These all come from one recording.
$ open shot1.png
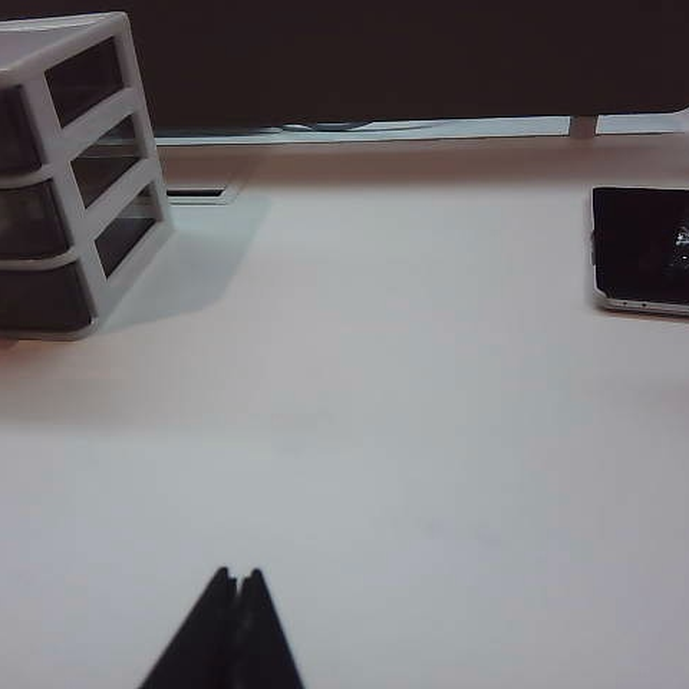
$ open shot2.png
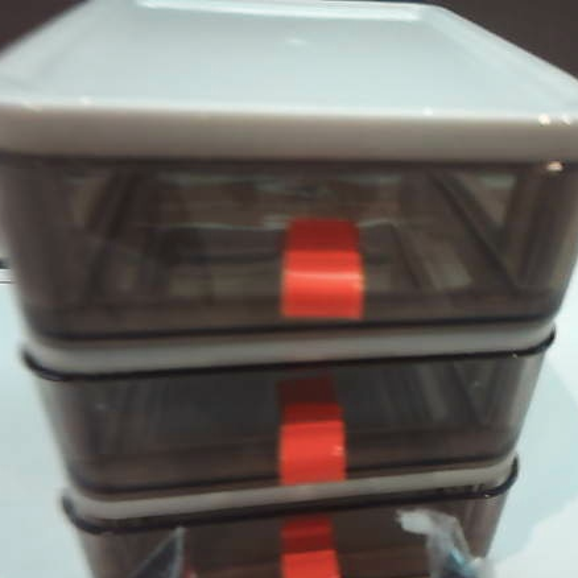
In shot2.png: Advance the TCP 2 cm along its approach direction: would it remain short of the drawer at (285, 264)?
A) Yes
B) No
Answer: A
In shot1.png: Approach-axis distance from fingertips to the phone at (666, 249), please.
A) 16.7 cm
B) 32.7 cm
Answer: B
